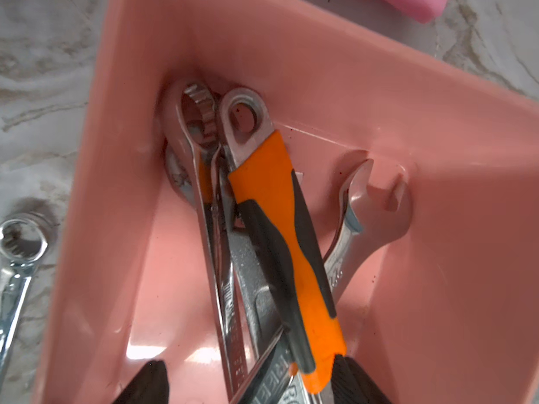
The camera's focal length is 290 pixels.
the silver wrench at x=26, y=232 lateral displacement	111mm left.
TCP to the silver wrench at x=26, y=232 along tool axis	61mm.
